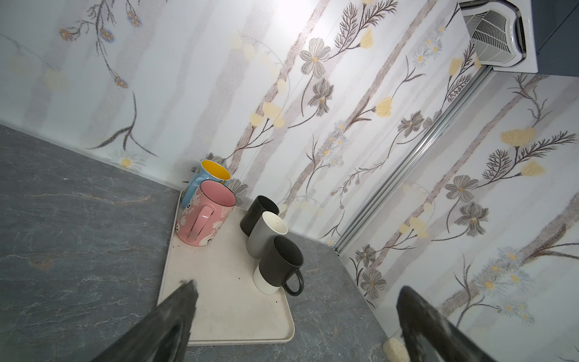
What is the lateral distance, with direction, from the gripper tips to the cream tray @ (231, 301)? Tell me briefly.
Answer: Estimate: 12 cm to the left.
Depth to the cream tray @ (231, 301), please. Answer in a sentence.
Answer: It's about 40 cm away.
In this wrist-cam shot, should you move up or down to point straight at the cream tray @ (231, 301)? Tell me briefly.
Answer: Down, in the camera frame.
